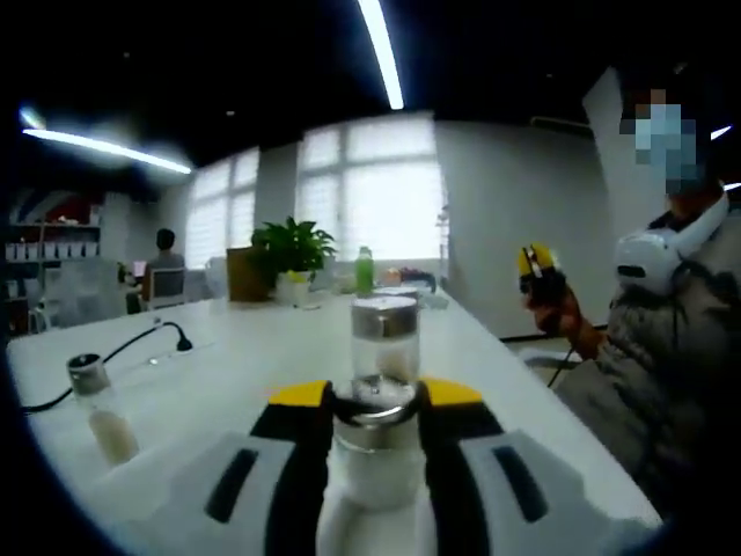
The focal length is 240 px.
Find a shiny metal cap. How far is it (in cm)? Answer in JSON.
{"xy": [379, 317], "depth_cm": 17.5}
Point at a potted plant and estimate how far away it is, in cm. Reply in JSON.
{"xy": [292, 246], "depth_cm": 97.7}
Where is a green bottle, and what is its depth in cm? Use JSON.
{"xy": [364, 265], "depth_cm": 85.6}
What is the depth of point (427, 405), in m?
0.093
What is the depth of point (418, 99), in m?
2.394
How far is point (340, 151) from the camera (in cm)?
262.2
